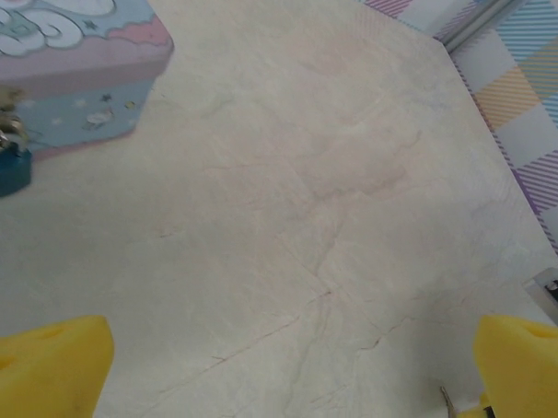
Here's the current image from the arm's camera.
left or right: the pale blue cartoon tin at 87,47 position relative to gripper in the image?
Left
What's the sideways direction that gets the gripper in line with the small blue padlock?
Left
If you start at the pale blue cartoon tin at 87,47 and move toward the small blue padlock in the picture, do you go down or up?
Down
